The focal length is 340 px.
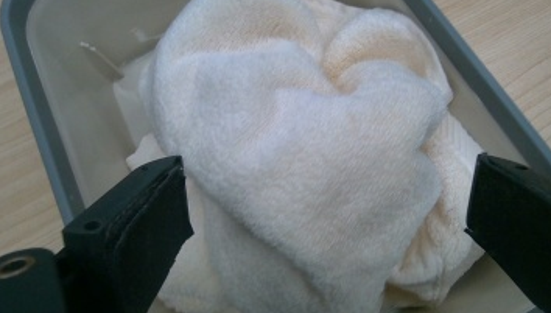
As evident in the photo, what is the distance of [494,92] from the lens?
0.146 m

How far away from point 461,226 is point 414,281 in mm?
34

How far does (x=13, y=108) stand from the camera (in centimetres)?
26.5

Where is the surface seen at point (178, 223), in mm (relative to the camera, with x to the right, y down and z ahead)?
(-25, 17, 88)

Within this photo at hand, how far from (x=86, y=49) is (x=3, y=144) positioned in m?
0.102

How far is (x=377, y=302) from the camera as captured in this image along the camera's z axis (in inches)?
5.42

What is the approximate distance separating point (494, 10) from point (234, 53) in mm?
228

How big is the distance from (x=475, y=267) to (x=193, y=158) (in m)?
0.168

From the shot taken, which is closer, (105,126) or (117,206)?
(117,206)

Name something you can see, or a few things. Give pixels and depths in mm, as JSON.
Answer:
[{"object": "bin", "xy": [31, 106], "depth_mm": 160}, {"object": "towel", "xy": [298, 122], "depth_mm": 122}]

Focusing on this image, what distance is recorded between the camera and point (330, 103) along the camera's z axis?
0.124 meters

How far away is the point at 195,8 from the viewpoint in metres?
0.167

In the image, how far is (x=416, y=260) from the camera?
0.526 feet

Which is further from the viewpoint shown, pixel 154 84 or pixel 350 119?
pixel 154 84

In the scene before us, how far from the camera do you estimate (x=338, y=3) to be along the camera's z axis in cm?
21.2

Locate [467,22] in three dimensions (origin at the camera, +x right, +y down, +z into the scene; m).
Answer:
(0.152, -0.106, 0.256)

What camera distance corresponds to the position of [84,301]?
65 millimetres
